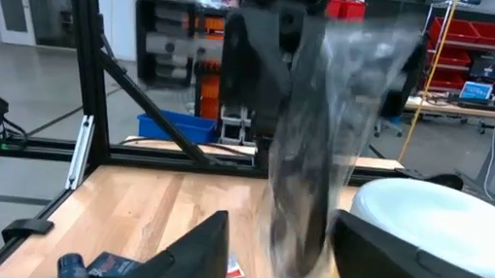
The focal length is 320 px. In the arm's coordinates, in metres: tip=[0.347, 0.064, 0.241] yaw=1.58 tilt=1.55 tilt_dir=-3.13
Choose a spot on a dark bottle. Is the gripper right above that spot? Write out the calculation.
Dark bottle: pixel (73, 277)
Where the gripper would land: below the image
Offset right in the image ≈ -0.197 m
Offset up in the image ≈ 0.192 m
Image right, in the arm's axes = (cos(yaw), sin(yaw)) = (cos(1.58), sin(1.58)) = (-0.009, 1.000)
Image up, in the arm's axes = (-sin(yaw), cos(yaw)) = (-1.000, -0.009)
Move = offset right × image right + offset up × image up = -0.197 × (-0.009, 1.000) + 0.192 × (-1.000, -0.009) = (-0.190, -0.199) m
Goal = tip + move = (0.347, 0.064) + (-0.190, -0.199) = (0.157, -0.135) m
Distance to move = √((-0.190)² + (-0.199)²) = 0.275 m
Lined up (within 0.02 m)? 0.275 ≥ 0.02, so no
